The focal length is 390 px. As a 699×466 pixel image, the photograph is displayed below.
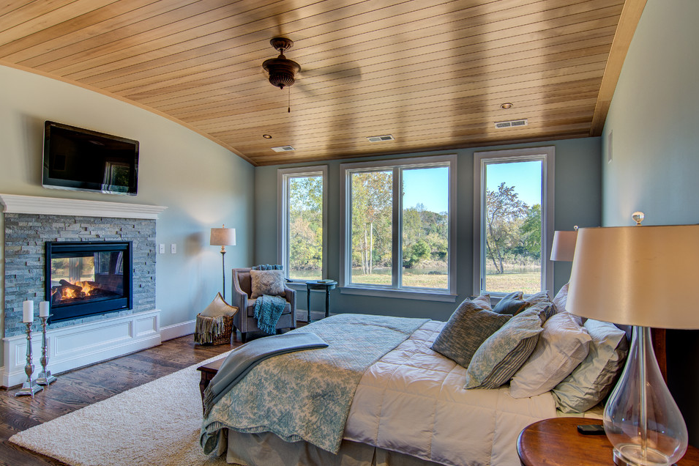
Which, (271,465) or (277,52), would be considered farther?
(277,52)

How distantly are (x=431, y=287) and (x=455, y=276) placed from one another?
378 millimetres

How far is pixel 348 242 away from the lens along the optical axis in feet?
18.8

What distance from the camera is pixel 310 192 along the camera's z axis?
606 cm

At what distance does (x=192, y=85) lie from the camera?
3.82m

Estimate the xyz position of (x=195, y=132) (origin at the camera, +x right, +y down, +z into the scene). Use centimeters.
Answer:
(-205, -133, 521)

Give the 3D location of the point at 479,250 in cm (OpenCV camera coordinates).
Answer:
(161, 22, 487)

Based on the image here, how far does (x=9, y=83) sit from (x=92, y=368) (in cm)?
271

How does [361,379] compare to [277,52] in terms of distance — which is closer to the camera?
[361,379]

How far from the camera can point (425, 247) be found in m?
5.24

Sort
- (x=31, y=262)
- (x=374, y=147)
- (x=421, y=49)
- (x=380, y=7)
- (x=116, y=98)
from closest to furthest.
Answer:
(x=380, y=7)
(x=421, y=49)
(x=31, y=262)
(x=116, y=98)
(x=374, y=147)

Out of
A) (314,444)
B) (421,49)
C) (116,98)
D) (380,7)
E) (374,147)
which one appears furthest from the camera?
(374,147)

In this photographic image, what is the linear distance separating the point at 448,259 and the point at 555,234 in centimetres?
180

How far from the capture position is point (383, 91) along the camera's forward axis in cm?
362

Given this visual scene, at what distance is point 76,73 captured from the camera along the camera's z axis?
12.0 ft

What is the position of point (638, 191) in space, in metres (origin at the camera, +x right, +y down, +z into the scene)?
(1.69, -0.24, 2.30)

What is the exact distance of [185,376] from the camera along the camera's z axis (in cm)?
367

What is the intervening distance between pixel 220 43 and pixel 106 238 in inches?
99.3

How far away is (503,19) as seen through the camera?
250 centimetres

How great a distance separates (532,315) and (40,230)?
4.16 metres

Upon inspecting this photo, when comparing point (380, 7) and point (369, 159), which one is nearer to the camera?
point (380, 7)

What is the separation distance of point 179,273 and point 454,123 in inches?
150

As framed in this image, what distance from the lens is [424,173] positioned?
5271 mm
